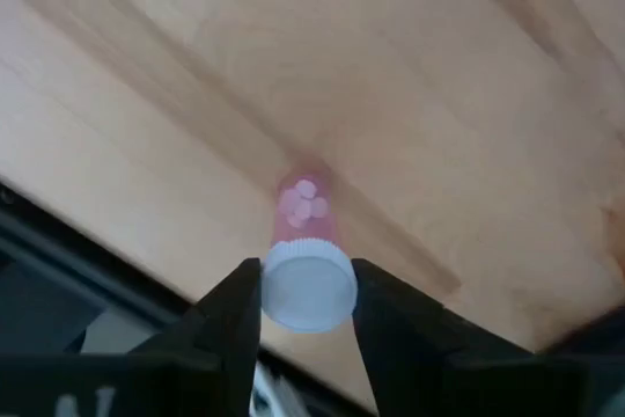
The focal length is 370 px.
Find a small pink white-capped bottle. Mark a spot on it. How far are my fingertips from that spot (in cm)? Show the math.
Where the fingertips would meet: at (311, 272), depth ≈ 10.9 cm
Small pink white-capped bottle: at (310, 284), depth ≈ 9.7 cm
Ahead = object depth - fingertip depth = 9.7 - 10.9 = -1.2 cm
Right of the fingertips ≈ -0.1 cm
Down from the fingertips ≈ 0.1 cm
Straight-line distance = sqrt(ahead^2 + right^2 + down^2) = sqrt((-1.2)^2 + (-0.1)^2 + 0.1^2) = 1.2 cm
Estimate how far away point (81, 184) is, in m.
0.157
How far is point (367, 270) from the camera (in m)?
0.092
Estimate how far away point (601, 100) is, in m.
0.137
